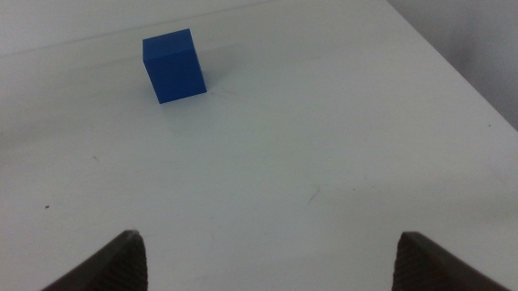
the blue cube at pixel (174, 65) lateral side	Left
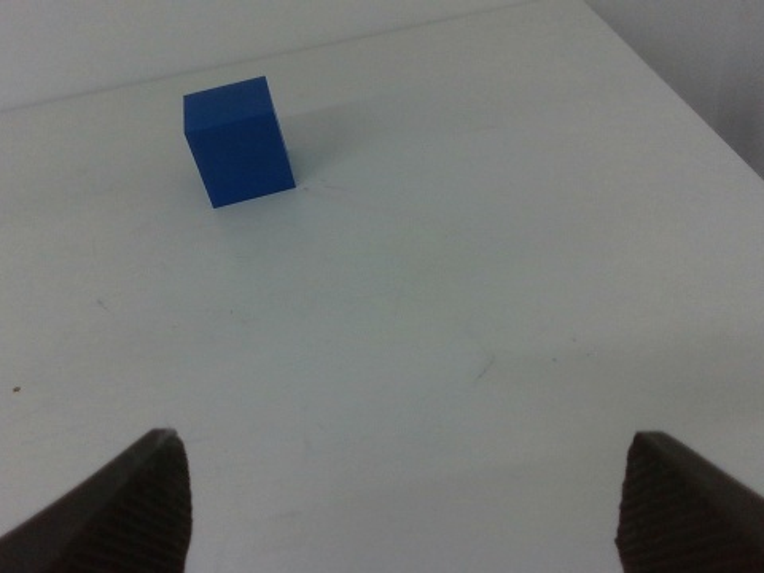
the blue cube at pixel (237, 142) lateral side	Left
